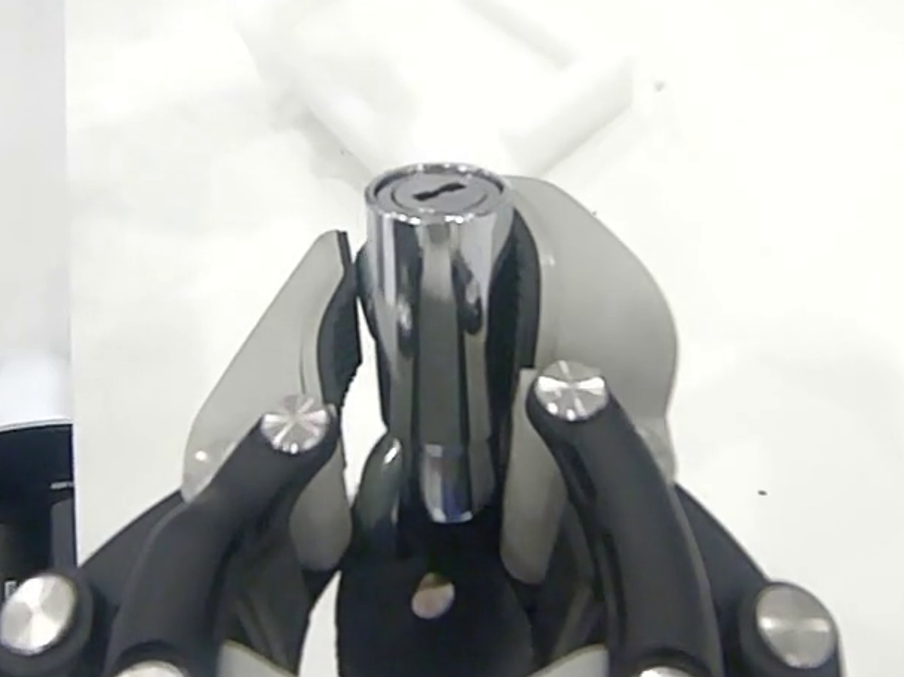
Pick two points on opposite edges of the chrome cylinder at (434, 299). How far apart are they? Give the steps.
True size ≈ 5.6 cm
Edges: (430, 518), (438, 165)
Size in pixels = √((438 − 430)² + (518 − 165)²) = 353 px
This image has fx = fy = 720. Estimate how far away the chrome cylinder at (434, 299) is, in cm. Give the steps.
Depth = focal length × true size ÷ size in pixels = 720 × 5.6 ÷ 353 = 11.4 cm
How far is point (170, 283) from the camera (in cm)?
45.5
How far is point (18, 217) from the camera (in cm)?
144.4
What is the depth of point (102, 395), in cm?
42.1
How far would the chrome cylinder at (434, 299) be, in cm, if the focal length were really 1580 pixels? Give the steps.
Depth = focal length × true size ÷ size in pixels = 1580 × 5.6 ÷ 353 = 25.1 cm
